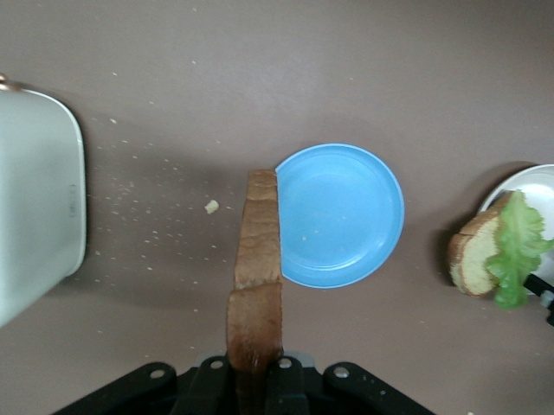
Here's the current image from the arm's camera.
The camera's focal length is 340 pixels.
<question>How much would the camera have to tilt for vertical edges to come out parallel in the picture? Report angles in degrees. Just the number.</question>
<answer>75</answer>
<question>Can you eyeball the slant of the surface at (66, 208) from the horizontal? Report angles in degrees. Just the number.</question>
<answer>89</answer>
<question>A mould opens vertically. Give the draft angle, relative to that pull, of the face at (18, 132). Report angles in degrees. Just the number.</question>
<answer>1</answer>
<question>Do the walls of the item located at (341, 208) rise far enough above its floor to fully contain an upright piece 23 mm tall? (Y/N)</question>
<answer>N</answer>
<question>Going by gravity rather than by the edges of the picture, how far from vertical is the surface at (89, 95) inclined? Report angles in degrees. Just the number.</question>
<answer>90</answer>
